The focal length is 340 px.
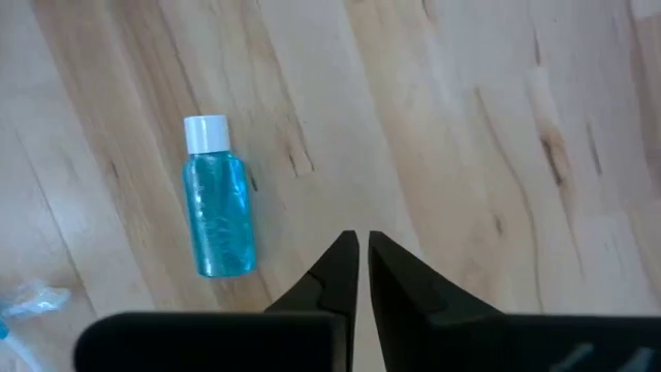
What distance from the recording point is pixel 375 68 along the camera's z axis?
0.597 ft

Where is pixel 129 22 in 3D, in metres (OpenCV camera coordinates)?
(-0.117, -0.096, 0.194)

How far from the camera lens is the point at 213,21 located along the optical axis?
18.8 centimetres

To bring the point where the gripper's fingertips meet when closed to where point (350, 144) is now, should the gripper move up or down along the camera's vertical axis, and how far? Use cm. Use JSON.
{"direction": "up", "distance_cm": 4.3}

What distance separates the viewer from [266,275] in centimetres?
20.7

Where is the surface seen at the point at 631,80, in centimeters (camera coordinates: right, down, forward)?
(15.2, -5.4, 16.8)

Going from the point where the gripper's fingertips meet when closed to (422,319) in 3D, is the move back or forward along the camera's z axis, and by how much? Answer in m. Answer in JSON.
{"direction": "back", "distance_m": 0.051}

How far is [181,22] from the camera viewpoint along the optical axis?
190mm

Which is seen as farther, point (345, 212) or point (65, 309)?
point (65, 309)

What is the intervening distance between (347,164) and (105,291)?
0.18m

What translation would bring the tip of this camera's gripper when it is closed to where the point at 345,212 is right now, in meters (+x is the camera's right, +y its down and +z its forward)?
(-0.002, -0.004, 0.086)

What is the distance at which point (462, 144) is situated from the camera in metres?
0.18

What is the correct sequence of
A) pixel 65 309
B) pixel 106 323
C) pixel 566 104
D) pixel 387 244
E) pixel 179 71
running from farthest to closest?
pixel 65 309, pixel 179 71, pixel 566 104, pixel 387 244, pixel 106 323

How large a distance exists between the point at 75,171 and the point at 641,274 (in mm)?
339

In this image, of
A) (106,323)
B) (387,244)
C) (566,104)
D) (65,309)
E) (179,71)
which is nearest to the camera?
(106,323)

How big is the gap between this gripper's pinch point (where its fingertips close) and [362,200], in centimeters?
8.5

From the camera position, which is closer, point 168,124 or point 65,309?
point 168,124

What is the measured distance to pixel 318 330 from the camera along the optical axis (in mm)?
35

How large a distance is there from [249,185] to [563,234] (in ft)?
0.59

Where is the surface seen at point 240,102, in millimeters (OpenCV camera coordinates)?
(-52, -49, 193)

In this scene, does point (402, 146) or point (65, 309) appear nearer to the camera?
point (402, 146)

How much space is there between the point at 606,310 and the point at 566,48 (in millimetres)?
145

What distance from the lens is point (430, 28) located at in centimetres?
17.6

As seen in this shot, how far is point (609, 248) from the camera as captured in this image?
18.1 centimetres

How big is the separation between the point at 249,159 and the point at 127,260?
10.8 cm

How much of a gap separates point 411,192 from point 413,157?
0.02 m

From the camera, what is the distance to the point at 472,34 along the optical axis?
6.84 inches
